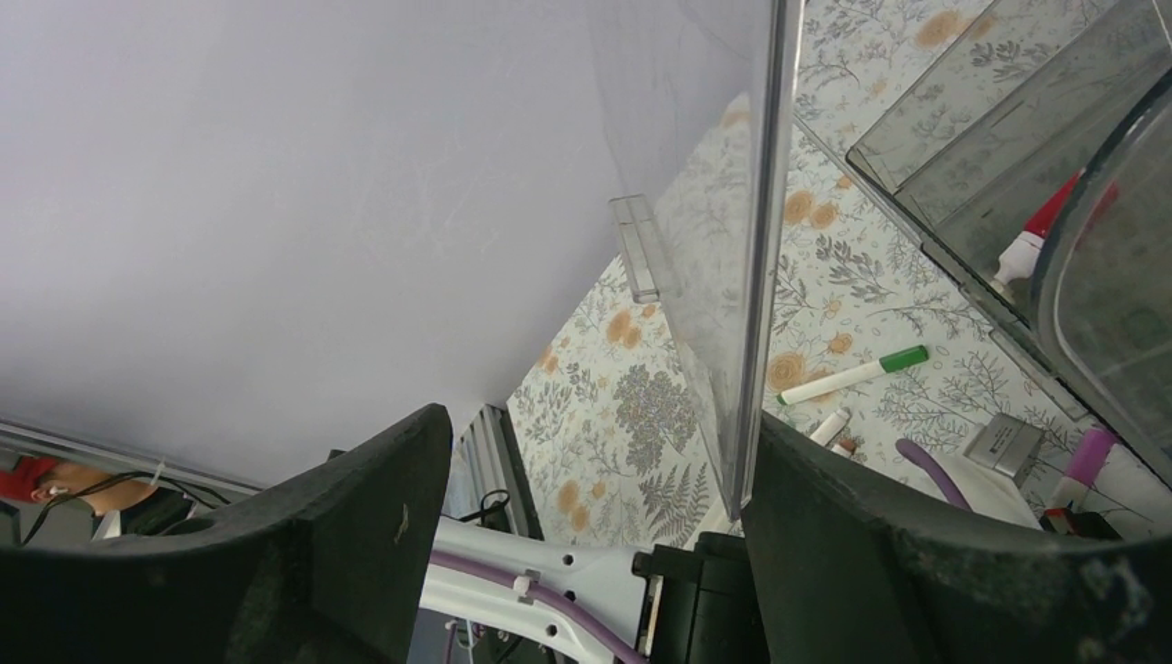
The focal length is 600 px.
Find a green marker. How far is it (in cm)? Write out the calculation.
Location: (893, 363)
Endpoints: (778, 401), (926, 351)
Span in the image = sqrt((926 - 778)^2 + (401 - 351)^2) = 156 px
Physical span: about 12.1 cm
Distance from the camera = focal length * physical span / span in the image = 600 * 12.1 / 156 = 46.5 cm
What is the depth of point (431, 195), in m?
0.787
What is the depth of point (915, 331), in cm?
44.6
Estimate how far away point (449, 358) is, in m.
0.917
